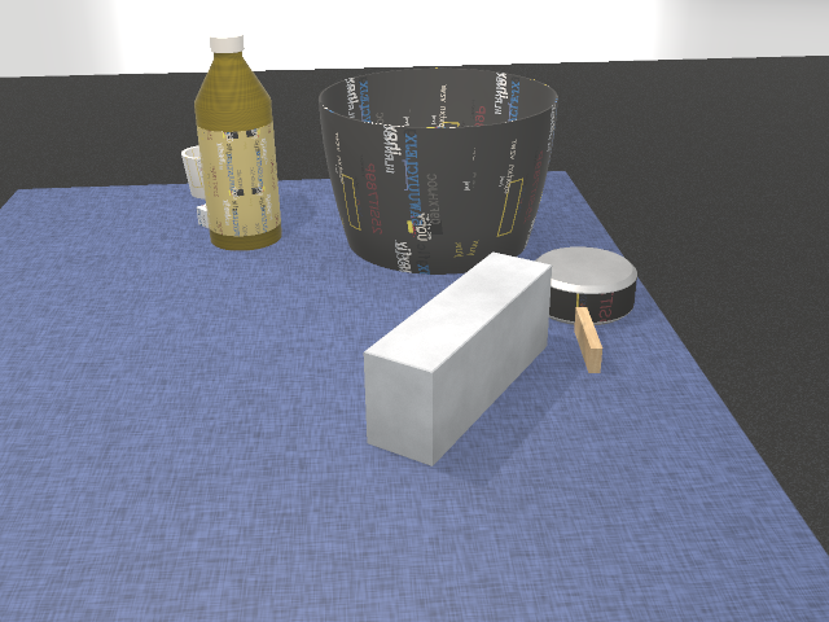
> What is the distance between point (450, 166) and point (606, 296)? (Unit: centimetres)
16.5
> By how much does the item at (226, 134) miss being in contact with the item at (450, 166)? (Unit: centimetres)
4.5
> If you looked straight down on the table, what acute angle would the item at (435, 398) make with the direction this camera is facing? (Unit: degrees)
31
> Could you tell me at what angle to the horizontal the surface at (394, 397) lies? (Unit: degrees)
90
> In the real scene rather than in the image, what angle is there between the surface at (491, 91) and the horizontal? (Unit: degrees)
87
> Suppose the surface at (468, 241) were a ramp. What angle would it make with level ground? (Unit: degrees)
78
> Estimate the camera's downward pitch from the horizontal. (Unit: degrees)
27
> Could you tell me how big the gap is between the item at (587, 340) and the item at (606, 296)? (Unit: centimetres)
0.4
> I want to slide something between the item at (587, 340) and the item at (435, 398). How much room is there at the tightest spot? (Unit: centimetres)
2.5
